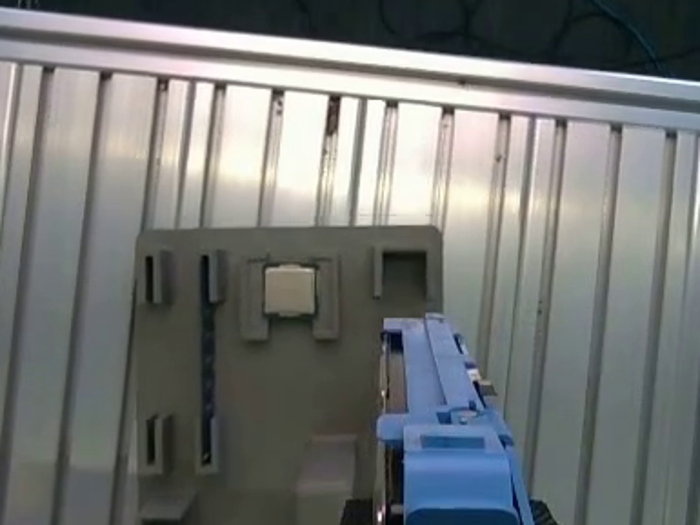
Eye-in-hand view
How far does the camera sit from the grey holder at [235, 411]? about 49.3 cm
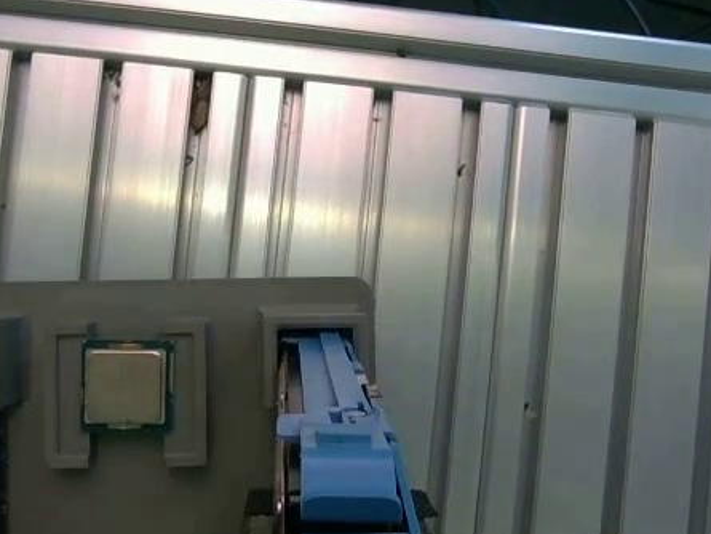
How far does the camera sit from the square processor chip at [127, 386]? about 24.5 cm
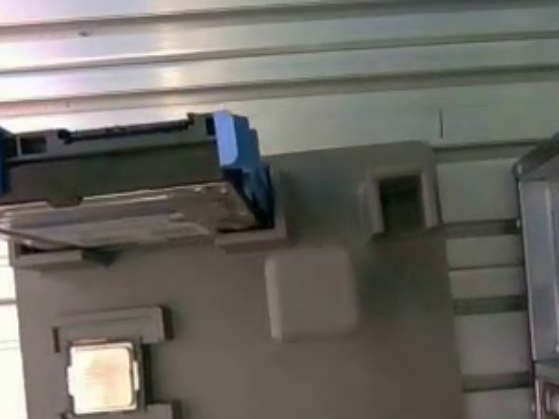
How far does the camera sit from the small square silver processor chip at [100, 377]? about 35.4 cm
